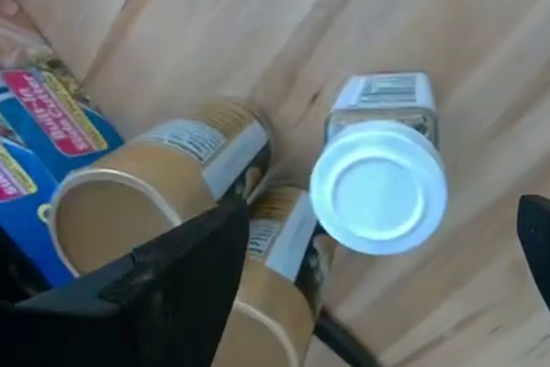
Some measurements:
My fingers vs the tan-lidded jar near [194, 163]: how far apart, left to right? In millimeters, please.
With respect to the gripper tips, the lateral displacement of the tan-lidded jar near [194, 163] is 68 millimeters to the left.

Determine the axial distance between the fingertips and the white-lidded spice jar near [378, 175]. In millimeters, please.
The approach depth from the fingertips to the white-lidded spice jar near [378, 175] is about 27 millimeters.

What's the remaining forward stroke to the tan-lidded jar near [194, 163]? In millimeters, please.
To be level with the tan-lidded jar near [194, 163], the gripper must still advance 64 millimeters.

